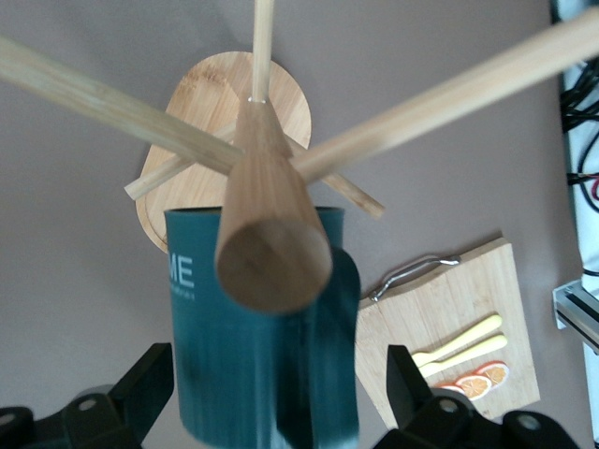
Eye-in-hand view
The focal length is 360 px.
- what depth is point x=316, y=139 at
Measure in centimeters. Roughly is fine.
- Maybe 36 cm.
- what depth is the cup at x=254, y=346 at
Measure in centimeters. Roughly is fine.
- Maybe 12 cm.
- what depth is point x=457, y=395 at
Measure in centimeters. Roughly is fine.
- Maybe 14 cm.
